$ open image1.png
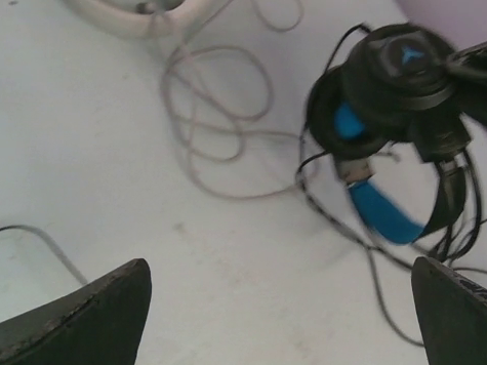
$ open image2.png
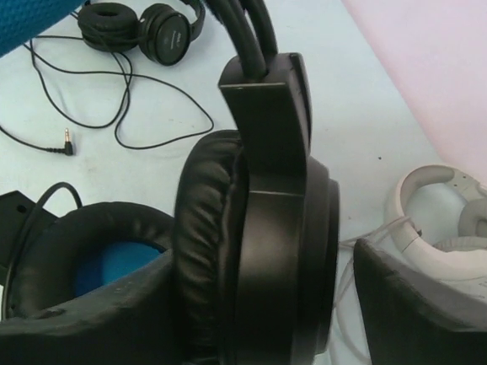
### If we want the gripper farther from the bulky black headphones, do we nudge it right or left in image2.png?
right

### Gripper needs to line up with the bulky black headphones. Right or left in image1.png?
right

